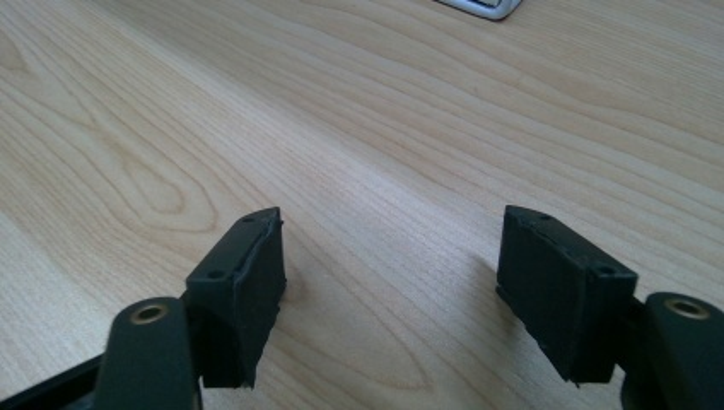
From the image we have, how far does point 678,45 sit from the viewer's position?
0.163 meters

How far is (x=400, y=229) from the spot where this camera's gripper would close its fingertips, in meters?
0.006

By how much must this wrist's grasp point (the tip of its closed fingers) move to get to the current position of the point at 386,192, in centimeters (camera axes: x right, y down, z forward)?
(0.0, -1.1, 1.2)

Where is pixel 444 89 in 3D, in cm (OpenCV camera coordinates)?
(3.3, -4.6, 14.9)

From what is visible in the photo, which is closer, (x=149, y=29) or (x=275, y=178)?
(x=275, y=178)

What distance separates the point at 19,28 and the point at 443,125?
19.5 centimetres

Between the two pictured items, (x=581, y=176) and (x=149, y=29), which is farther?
(x=149, y=29)

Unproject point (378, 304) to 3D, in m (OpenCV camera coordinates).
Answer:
(0.005, 0.028, 0.105)

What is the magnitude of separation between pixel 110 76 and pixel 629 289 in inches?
7.35

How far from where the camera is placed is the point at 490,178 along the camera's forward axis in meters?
0.127

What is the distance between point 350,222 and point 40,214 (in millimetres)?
101

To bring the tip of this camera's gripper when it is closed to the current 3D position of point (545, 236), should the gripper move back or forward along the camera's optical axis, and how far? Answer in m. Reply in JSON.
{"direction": "back", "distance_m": 0.039}

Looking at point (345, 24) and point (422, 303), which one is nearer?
point (422, 303)

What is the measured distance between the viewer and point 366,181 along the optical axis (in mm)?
126

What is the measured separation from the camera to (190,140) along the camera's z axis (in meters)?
0.135

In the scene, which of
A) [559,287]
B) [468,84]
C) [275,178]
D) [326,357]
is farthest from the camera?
[468,84]

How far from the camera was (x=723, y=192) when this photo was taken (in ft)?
0.407

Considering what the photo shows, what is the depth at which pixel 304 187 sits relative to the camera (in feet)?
0.410

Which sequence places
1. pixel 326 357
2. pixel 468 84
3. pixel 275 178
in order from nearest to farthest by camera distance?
pixel 326 357
pixel 275 178
pixel 468 84

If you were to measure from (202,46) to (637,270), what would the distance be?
0.184m

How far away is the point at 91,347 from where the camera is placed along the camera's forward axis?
99mm

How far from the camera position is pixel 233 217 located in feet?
0.389

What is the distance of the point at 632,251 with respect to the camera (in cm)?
11.3

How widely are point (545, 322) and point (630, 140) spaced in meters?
0.100

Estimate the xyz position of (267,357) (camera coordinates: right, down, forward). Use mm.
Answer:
(-25, 40, 98)

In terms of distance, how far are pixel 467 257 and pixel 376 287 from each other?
29 millimetres

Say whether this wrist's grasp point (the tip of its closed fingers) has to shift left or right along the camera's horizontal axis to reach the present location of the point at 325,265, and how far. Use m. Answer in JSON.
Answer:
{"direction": "left", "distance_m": 0.020}
